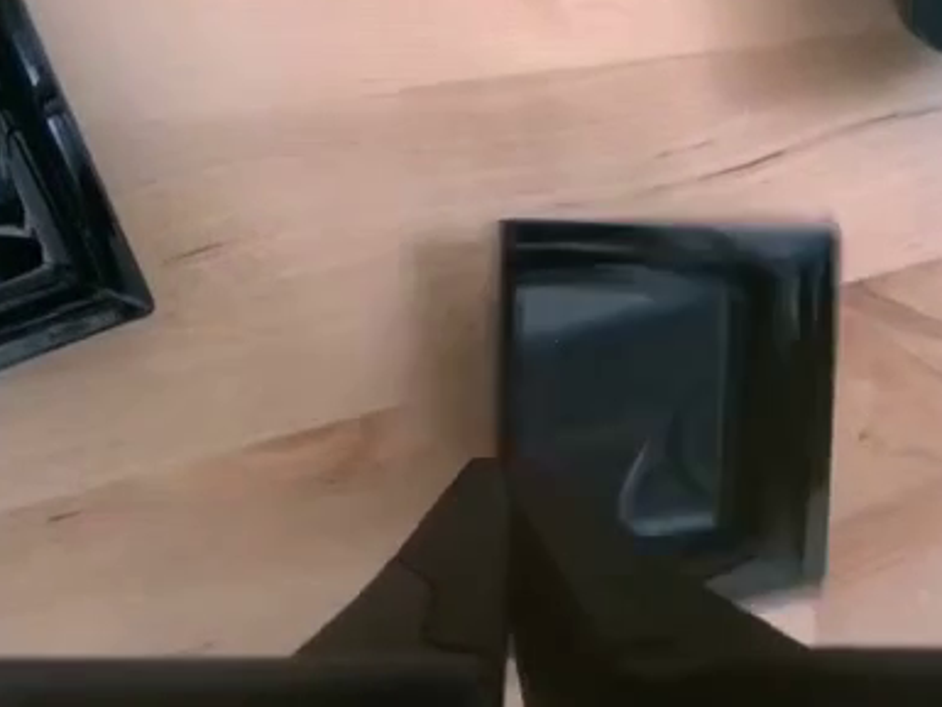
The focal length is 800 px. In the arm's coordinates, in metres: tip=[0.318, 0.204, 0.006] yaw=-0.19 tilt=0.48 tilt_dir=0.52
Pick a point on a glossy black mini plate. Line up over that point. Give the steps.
Glossy black mini plate: at (669, 316)
Spot straight below the gripper: (456, 469)
Offset right in the image ≈ 0.031 m
Offset up in the image ≈ 0.024 m
Image right, in the arm's axes = (cos(yaw), sin(yaw)) = (cos(-0.19), sin(-0.19)) = (0.982, -0.189)
Image up, in the arm's axes = (-sin(yaw), cos(yaw)) = (0.189, 0.982)
Move = offset right × image right + offset up × image up = 0.031 × (0.982, -0.189) + 0.024 × (0.189, 0.982) = (0.035, 0.018) m
Goal = tip + move = (0.318, 0.204) + (0.035, 0.018) = (0.353, 0.222) m
Length of the move = √(0.035² + 0.018²) = 0.039 m
Lined up before moving (within 0.02 m)? 0.039 ≥ 0.02, so no
